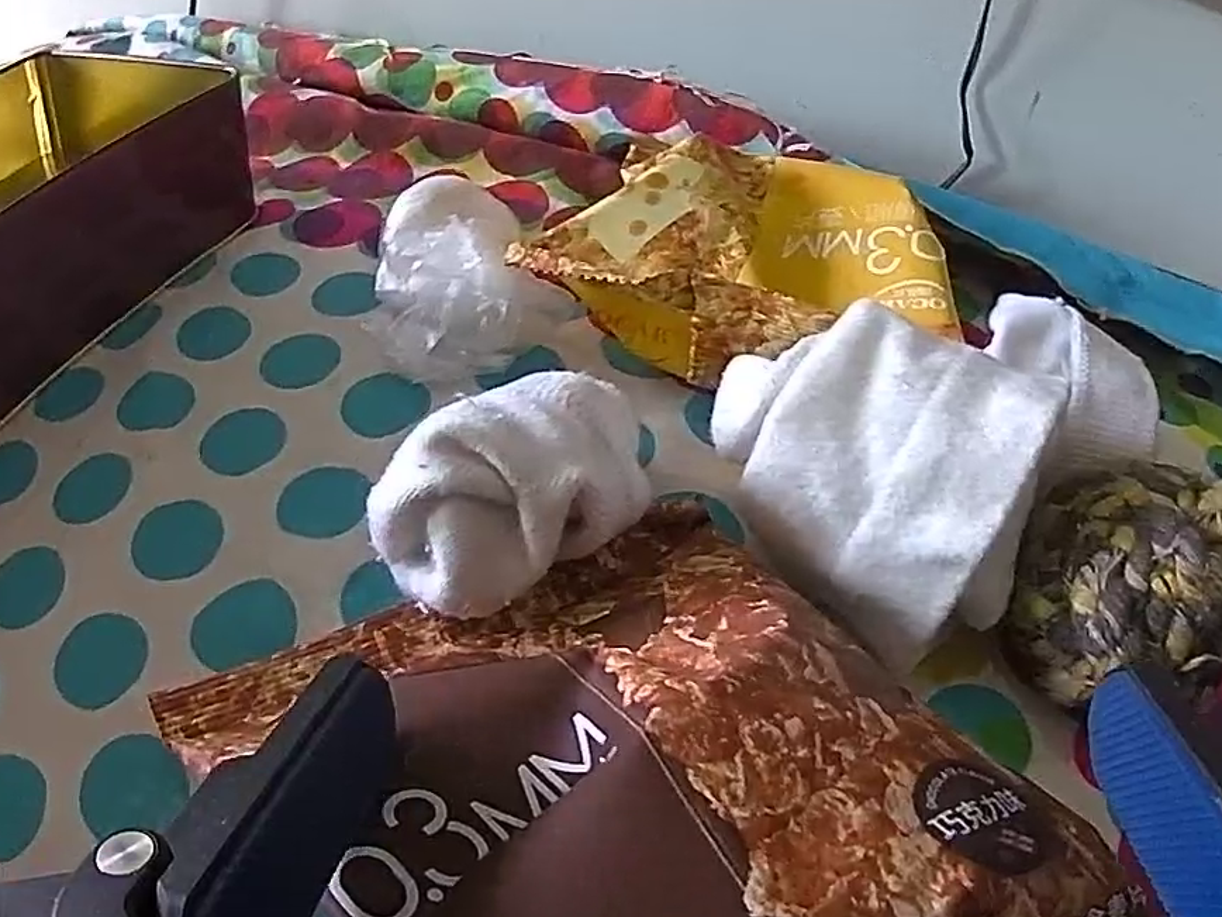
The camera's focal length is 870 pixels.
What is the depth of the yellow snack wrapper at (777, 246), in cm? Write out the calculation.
Real span: about 9.7 cm
Edge pixels: (569, 289), (924, 216)
Apparent span = sqrt((924 - 569)^2 + (289 - 216)^2) = 362 px
Depth = focal length * real span / apparent span = 870 * 9.7 / 362 = 23.3 cm
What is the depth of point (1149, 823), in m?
0.086
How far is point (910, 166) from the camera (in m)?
0.354
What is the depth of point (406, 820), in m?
0.100
